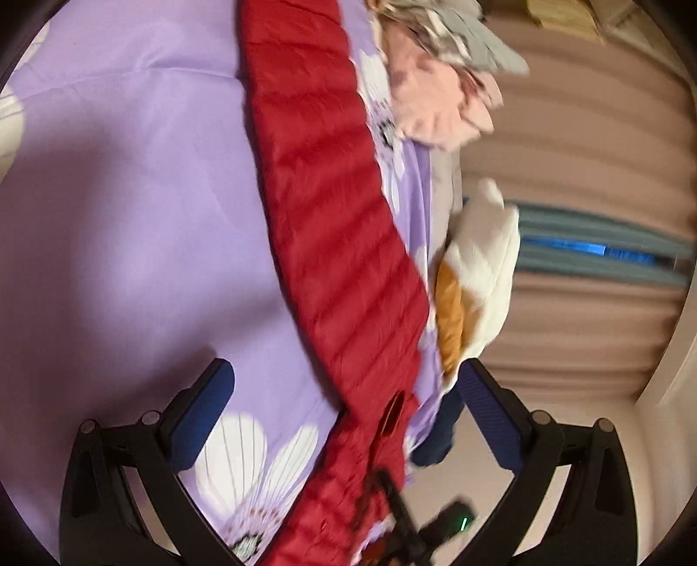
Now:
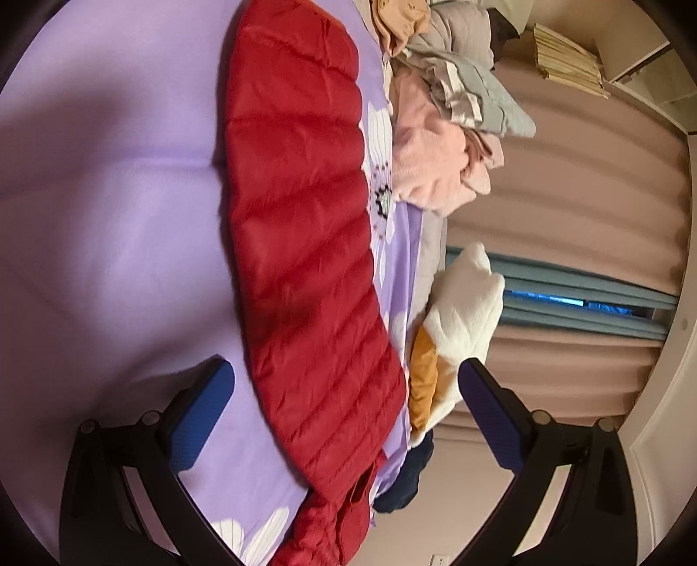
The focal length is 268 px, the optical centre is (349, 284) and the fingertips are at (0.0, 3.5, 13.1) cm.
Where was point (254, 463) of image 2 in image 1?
[277, 354]
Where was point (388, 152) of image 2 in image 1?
[385, 91]
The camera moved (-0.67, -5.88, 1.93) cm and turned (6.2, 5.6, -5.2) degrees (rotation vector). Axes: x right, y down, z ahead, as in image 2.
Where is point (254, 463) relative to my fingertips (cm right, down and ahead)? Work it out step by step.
Same point in image 1: (277, 354)
Lens distortion: too large to triangulate
Estimated depth: about 14.1 cm
Right of the camera: about -6.4 cm
Down from the camera: about 12.0 cm
Offset = (right, down, depth) - fingertips = (-6.4, 12.0, 14.1) - (0.0, 3.5, 13.1) = (-6.4, 8.5, 1.0) cm
If I closed now, would that point be between the fingertips? no
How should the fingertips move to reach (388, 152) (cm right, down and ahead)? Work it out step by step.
Same point in image 1: (385, 91)
Lens distortion: too large to triangulate
Estimated depth: about 30.4 cm
Right of the camera: about 4.8 cm
Down from the camera: about -16.6 cm
Offset = (right, down, depth) - fingertips = (4.8, -16.6, 30.4) - (0.0, 3.5, 13.1) = (4.8, -20.1, 17.3) cm
If I closed now, would that point be between the fingertips? no
